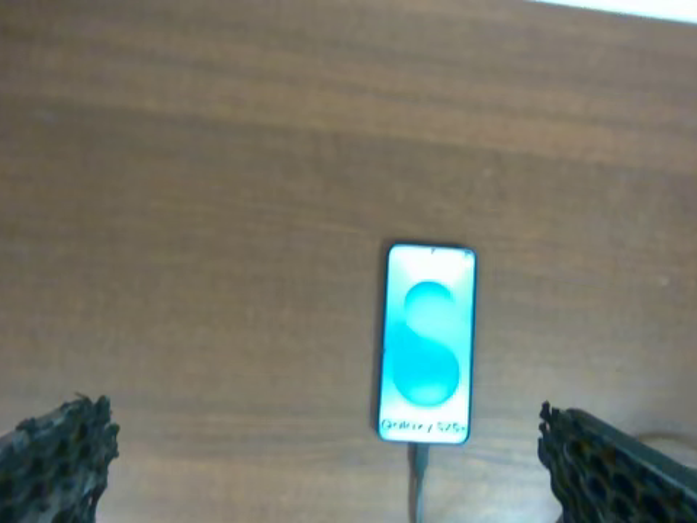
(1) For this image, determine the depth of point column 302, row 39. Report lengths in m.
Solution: Somewhere near 0.412 m.
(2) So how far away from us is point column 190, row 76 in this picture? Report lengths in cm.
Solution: Somewhere near 39.8 cm.
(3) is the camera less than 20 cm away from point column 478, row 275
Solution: nope
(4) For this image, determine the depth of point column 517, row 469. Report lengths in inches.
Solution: Depth: 15.4 in.
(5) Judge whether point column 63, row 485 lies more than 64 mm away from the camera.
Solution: yep
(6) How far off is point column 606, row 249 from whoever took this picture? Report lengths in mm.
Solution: About 422 mm.
